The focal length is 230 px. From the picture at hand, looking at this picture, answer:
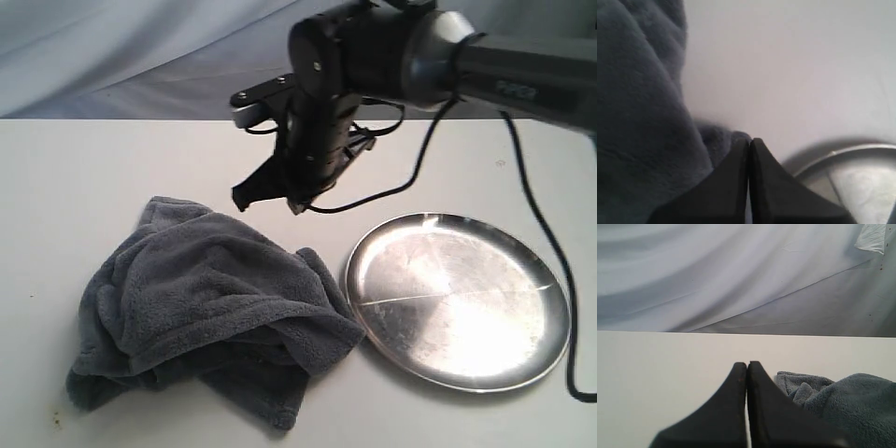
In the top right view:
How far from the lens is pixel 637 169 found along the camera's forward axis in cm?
14.4

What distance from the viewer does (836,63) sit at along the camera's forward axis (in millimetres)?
224

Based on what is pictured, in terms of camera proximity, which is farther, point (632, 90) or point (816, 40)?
point (816, 40)

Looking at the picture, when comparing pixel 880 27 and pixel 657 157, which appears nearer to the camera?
pixel 657 157

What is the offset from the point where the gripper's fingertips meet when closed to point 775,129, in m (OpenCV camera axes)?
(0.028, -0.007, 0.106)

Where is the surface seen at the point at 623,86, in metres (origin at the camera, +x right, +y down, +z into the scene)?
(-0.073, -0.010, 0.139)

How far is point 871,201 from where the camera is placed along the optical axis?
0.759ft

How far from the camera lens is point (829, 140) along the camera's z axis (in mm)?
228

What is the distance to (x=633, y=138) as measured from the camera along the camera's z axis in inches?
5.61

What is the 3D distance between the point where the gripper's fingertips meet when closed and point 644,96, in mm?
78

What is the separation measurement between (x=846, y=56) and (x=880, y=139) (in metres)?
0.088

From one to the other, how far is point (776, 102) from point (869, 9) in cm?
12.5

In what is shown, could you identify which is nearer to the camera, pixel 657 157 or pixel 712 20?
pixel 657 157

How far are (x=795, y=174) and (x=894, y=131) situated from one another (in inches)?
4.23

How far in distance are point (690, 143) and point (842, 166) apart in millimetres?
153

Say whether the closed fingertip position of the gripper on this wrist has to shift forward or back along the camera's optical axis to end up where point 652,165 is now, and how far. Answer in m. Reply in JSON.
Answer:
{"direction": "forward", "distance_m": 0.026}

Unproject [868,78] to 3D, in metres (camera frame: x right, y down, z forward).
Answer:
(0.119, -0.023, 0.226)

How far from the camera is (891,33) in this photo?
0.224m

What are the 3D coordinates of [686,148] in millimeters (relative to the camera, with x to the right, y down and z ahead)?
(-39, 30, 152)

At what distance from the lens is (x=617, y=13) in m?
0.140

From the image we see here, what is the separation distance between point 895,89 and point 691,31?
204 millimetres

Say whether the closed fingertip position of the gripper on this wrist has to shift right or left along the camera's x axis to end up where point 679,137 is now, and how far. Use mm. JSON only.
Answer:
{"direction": "left", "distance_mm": 45}

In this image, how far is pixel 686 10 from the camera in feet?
0.703

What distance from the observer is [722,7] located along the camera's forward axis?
216 mm
